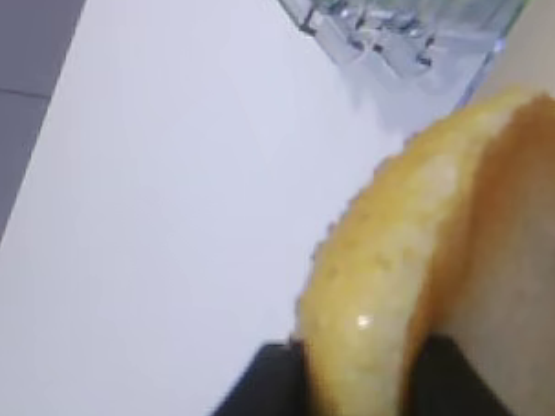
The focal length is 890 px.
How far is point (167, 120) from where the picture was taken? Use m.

~0.452 meters

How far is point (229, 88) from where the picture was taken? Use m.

~0.404 meters

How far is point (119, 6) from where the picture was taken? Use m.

~0.509 meters

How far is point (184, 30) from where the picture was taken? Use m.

~0.443 meters

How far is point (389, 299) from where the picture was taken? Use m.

~0.108 meters

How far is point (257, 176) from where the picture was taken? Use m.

~0.379 meters

